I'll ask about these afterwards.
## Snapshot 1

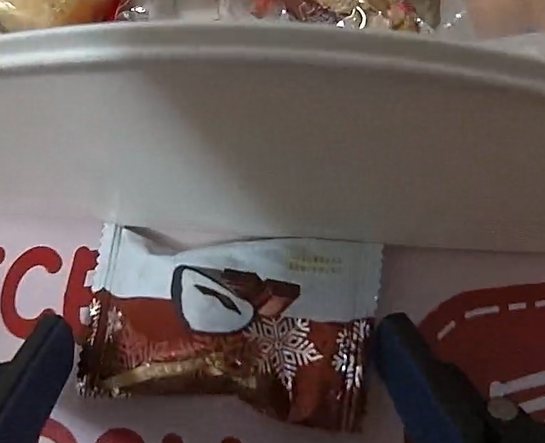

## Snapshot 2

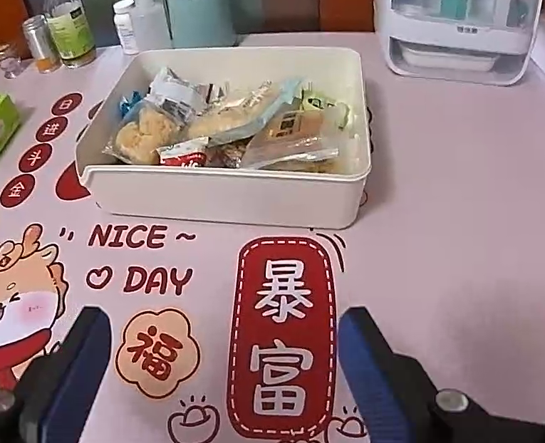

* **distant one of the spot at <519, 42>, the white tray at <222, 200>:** The spot at <519, 42>.
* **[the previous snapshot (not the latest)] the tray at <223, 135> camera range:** 0.074 metres.
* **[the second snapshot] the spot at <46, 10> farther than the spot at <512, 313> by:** 0.264 metres.
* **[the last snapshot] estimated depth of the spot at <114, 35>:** 0.792 metres.
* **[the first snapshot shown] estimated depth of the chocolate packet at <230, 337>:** 0.105 metres.
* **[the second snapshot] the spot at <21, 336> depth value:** 0.389 metres.
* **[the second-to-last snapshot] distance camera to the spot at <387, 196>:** 0.094 metres.
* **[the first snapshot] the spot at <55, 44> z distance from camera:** 0.053 metres.
